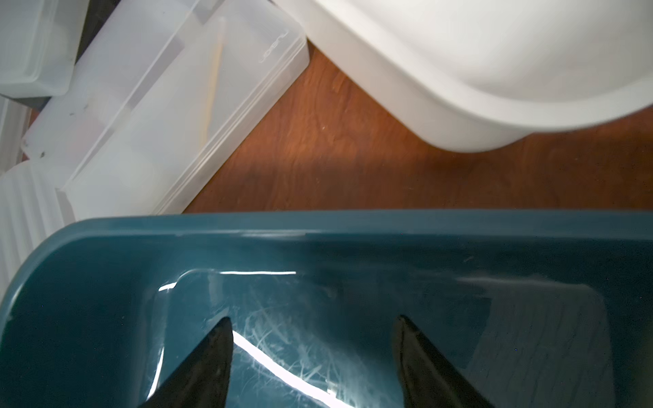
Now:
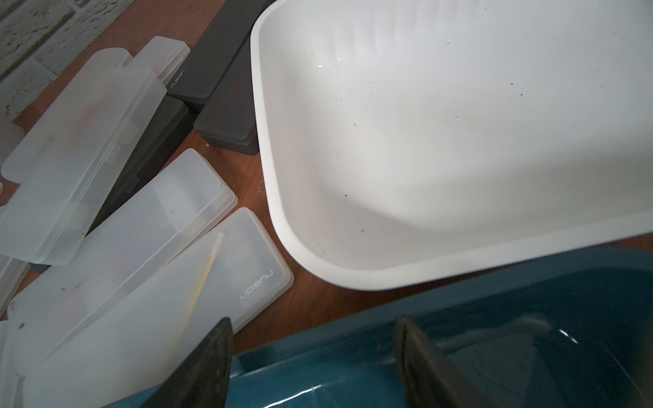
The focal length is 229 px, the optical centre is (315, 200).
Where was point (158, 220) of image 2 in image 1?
[150, 27]
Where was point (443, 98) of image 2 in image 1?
out of view
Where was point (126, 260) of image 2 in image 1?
[128, 73]
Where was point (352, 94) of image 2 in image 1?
out of view
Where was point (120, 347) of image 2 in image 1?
[149, 141]
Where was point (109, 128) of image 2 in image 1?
out of view
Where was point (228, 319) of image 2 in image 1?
on the gripper
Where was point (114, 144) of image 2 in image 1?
out of view
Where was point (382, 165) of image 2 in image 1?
out of view
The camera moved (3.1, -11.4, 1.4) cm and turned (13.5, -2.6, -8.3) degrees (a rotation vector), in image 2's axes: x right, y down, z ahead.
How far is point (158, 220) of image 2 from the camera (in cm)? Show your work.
Same point in image 1: (150, 27)
Lens distortion: small, but non-square pixels can throw off triangulation
Depth ≈ 20.0 cm
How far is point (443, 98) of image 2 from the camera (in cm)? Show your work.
Same point in image 1: out of view, so can't triangulate
Depth ≈ 20.1 cm
